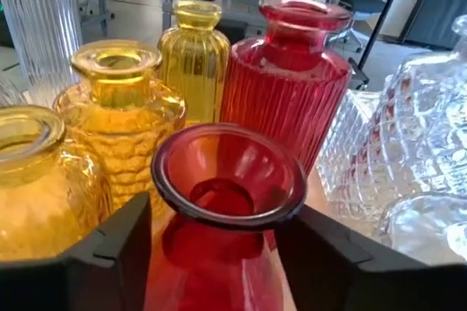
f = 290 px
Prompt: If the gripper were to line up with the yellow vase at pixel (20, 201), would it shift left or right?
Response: The answer is left.

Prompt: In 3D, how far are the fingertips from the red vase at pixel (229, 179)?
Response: About 18 millimetres from the red vase at pixel (229, 179).

